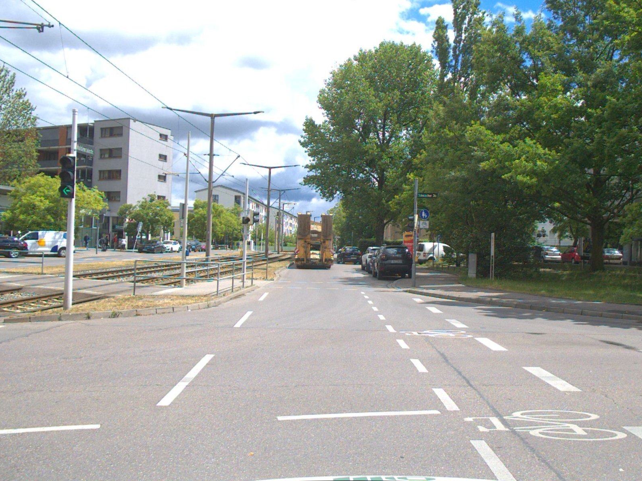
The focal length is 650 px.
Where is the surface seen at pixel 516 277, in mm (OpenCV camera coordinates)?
(8785, 1607, 28748)

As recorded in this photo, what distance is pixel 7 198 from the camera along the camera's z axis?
2230 inches

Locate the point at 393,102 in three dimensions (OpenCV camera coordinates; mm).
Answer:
(6958, -12749, 62361)

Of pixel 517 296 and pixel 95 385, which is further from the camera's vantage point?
pixel 517 296

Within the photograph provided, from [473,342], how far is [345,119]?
175 ft

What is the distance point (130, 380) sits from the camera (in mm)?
7424

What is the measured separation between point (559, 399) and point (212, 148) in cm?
3845

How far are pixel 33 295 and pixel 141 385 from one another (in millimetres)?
14684

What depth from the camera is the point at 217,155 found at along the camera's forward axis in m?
43.1

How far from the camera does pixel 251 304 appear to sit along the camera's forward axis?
17094 mm

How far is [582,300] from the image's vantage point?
61.7 feet

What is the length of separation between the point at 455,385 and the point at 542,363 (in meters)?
1.97

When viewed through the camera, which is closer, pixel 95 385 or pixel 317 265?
pixel 95 385

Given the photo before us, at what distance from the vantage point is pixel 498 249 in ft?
94.2

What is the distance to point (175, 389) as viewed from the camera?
6818 mm

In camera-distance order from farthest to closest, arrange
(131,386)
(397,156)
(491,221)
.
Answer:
(397,156), (491,221), (131,386)

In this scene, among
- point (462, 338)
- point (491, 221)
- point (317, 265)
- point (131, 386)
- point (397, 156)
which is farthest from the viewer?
point (397, 156)

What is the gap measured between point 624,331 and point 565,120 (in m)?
13.6

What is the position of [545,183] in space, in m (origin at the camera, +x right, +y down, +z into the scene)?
(9.14, -2.23, 26.02)

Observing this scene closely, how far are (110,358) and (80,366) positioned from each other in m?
0.76

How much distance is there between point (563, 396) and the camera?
22.0 feet

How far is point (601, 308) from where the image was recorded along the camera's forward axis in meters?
16.6

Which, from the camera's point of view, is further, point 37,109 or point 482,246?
point 37,109
